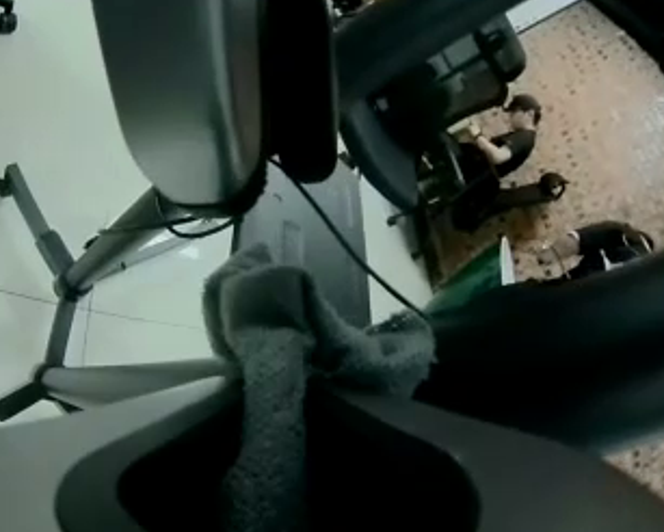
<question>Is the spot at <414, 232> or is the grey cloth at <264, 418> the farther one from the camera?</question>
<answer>The spot at <414, 232></answer>
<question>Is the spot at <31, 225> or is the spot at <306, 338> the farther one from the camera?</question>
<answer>The spot at <31, 225></answer>
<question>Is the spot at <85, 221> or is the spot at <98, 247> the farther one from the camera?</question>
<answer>The spot at <85, 221></answer>
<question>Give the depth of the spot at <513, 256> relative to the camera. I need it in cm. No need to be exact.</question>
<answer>239 cm</answer>
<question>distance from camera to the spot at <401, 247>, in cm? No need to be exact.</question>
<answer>250 cm</answer>
